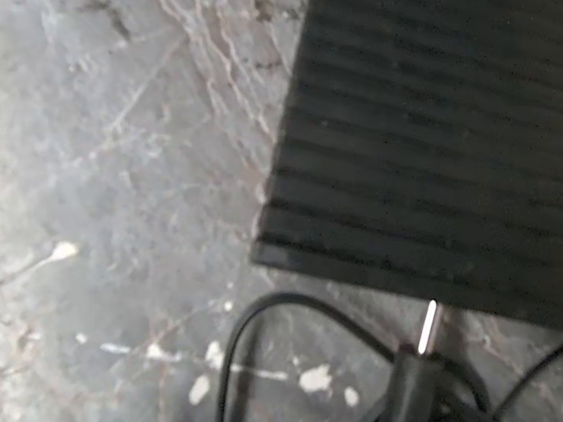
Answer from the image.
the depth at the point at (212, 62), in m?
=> About 0.098 m.
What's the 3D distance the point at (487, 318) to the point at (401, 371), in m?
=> Estimated: 0.025 m.
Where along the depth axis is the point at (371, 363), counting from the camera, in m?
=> Roughly 0.099 m from the viewpoint.
